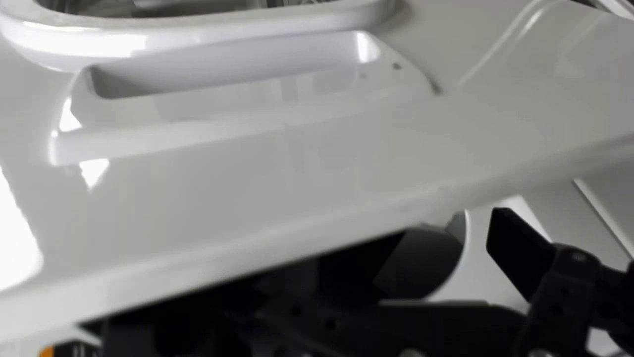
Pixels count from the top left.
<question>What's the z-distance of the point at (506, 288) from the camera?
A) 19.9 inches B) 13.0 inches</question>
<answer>B</answer>
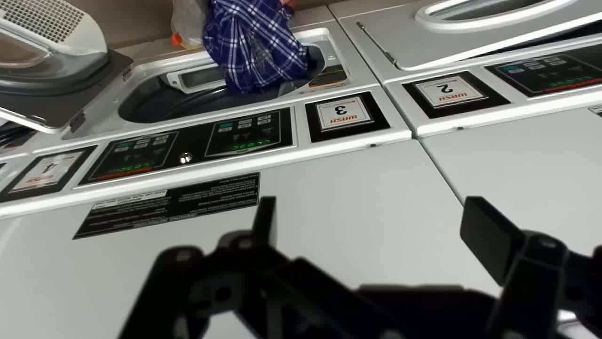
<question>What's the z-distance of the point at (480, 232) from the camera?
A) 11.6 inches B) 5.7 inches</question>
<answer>B</answer>
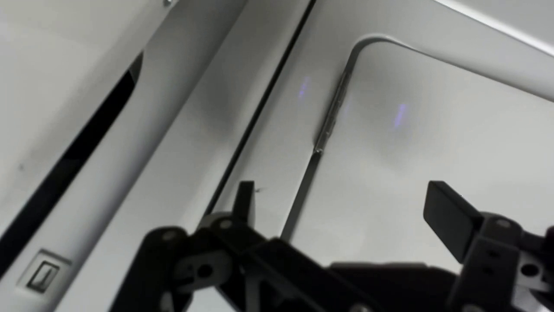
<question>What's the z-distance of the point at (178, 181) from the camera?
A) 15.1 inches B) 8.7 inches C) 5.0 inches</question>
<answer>B</answer>
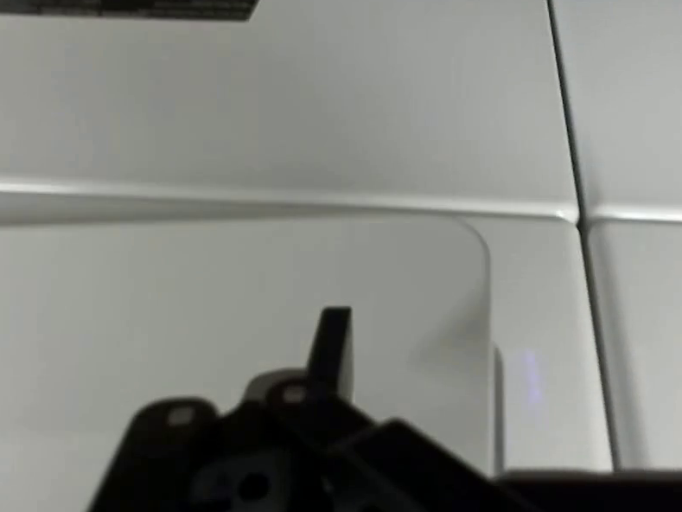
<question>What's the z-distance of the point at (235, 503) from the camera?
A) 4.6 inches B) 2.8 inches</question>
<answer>A</answer>
